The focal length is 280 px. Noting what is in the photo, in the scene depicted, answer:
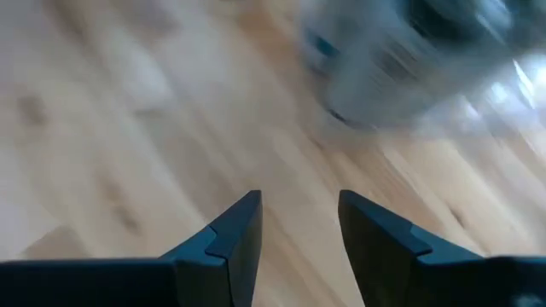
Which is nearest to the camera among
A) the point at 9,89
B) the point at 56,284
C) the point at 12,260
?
the point at 56,284

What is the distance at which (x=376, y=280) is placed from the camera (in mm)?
74

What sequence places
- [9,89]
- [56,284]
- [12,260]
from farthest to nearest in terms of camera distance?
[9,89]
[12,260]
[56,284]

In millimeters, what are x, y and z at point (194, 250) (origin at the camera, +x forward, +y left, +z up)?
(61, 19, -22)

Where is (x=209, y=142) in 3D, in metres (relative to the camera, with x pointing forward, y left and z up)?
(0.253, 0.063, 0.010)

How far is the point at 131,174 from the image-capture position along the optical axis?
0.244 m

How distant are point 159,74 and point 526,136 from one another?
0.362m

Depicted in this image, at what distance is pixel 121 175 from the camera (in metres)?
0.243

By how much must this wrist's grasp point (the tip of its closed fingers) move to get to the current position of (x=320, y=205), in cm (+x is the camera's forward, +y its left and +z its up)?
(14.0, -2.7, -2.8)

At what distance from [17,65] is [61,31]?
0.050 m

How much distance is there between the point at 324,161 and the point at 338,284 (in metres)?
0.107

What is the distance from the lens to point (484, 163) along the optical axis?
0.865 feet

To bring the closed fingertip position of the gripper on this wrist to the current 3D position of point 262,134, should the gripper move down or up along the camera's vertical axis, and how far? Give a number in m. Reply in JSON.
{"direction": "up", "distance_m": 0.036}

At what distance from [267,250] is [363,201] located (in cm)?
16.7

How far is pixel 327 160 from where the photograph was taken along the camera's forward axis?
25.6 cm

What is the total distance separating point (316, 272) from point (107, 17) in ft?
1.020

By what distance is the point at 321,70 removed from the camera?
271 millimetres

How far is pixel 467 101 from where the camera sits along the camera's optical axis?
27.4 cm

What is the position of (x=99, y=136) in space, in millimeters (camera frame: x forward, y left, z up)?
(248, 162, 16)

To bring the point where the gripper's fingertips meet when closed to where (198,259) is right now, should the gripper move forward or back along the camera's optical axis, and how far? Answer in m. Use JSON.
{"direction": "back", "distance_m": 0.052}

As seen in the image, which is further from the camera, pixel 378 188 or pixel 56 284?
pixel 378 188

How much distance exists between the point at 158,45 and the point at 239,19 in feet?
0.273

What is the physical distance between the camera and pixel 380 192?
10.00 inches

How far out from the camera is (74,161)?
0.243 meters

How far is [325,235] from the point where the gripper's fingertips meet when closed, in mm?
149

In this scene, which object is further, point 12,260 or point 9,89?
point 9,89

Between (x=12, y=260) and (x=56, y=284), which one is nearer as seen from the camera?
(x=56, y=284)
